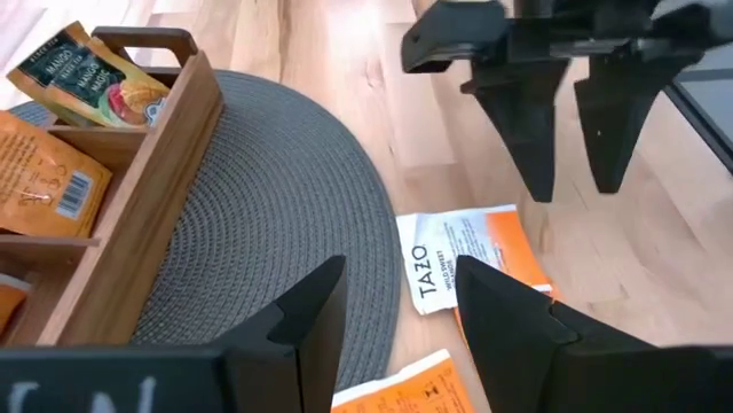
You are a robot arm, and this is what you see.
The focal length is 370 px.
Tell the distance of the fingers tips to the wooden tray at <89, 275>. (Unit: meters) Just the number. 0.16
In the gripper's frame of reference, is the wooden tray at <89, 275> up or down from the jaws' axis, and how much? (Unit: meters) down 0.03
